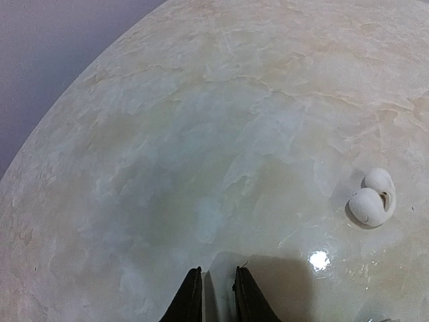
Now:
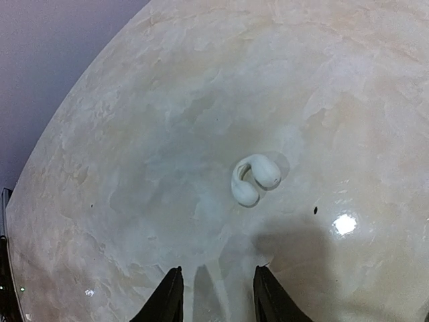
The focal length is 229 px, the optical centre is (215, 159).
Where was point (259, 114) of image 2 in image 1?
[179, 185]
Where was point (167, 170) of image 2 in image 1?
[96, 240]
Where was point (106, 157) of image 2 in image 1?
[47, 221]
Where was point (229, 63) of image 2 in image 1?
[156, 128]
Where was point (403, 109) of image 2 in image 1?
[336, 166]
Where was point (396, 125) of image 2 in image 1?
[327, 187]
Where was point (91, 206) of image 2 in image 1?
[35, 268]
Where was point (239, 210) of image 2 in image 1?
[159, 285]
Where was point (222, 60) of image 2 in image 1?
[150, 124]
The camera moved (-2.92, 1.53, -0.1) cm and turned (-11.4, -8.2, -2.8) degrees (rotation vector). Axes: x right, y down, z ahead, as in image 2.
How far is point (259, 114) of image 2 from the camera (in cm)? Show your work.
Match in image 1: (179, 185)
Lens distortion: small
With the camera's turn undone = (179, 185) rotated by (11.4, 8.2, 2.8) degrees = (212, 138)
Shift in x = 212 - 259 = -47 px
Pixels from centre = 212 - 215 = -3 px
Depth = (focal length * move right - pixels from centre * move ahead) / shift = (229 * (-2.92) - (-3) * (-0.1)) / (-47) = (-668.68 - 0.3) / (-47) = -668.98 / (-47) = 14.2 cm
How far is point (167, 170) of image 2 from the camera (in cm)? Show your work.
Match in image 1: (96, 240)
Lens distortion: too large to triangulate
Estimated depth ~ 15.3 cm
